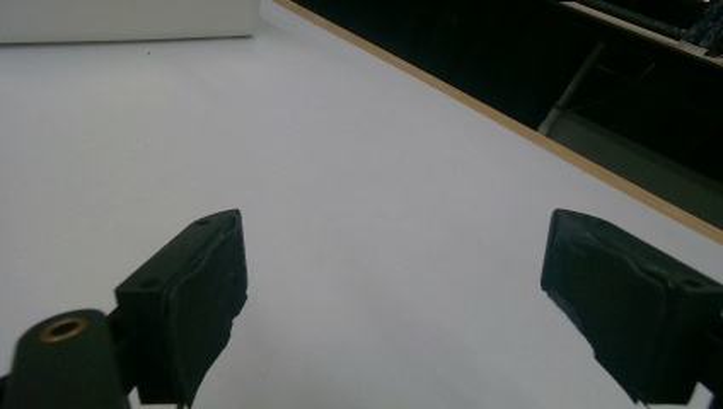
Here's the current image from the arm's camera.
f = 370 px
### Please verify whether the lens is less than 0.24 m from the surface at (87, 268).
yep

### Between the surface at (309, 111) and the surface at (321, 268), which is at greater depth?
The surface at (309, 111) lies farther out.

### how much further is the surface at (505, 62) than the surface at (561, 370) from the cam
Just about 1.529 m.

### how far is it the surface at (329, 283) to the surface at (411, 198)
Roughly 0.103 m.

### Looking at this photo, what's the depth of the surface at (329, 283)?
Approximately 0.192 m.

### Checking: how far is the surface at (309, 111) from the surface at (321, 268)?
Looks like 0.174 m.

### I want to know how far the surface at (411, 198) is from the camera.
About 0.269 m.

